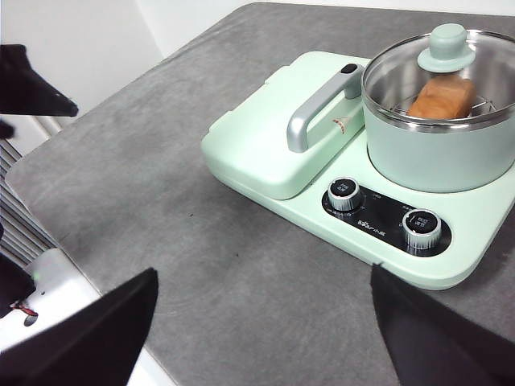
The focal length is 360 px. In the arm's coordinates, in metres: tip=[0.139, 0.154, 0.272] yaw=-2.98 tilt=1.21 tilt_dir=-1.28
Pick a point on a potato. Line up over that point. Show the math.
Potato: at (442, 97)
Going straight down, the gripper lands: below the image
Offset right in the image ≈ 0.139 m
Offset up in the image ≈ 0.242 m
Image right, in the arm's axes = (cos(yaw), sin(yaw)) = (cos(-2.98), sin(-2.98)) = (-0.987, -0.161)
Image up, in the arm's axes = (-sin(yaw), cos(yaw)) = (0.161, -0.987)
Move = offset right × image right + offset up × image up = 0.139 × (-0.987, -0.161) + 0.242 × (0.161, -0.987) = (-0.098, -0.261) m
New position = tip + move = (0.139, 0.154) + (-0.098, -0.261) = (0.041, -0.107) m
Distance to move = √((-0.098)² + (-0.261)²) = 0.279 m
Lined up before the move (within 0.02 m)? 0.279 ≥ 0.02, so no
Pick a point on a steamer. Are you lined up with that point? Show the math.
Steamer: at (438, 158)
Going straight down, the gripper lands: below the image
Offset right in the image ≈ 0.121 m
Offset up in the image ≈ 0.199 m
Image right, in the arm's axes = (cos(yaw), sin(yaw)) = (cos(-2.98), sin(-2.98)) = (-0.987, -0.161)
Image up, in the arm's axes = (-sin(yaw), cos(yaw)) = (0.161, -0.987)
Move = offset right × image right + offset up × image up = 0.121 × (-0.987, -0.161) + 0.199 × (0.161, -0.987) = (-0.087, -0.216) m
New position = tip + move = (0.139, 0.154) + (-0.087, -0.216) = (0.052, -0.062) m
Distance to move = √((-0.087)² + (-0.216)²) = 0.233 m
Lined up (within 0.02 m)? 0.233 ≥ 0.02, so no
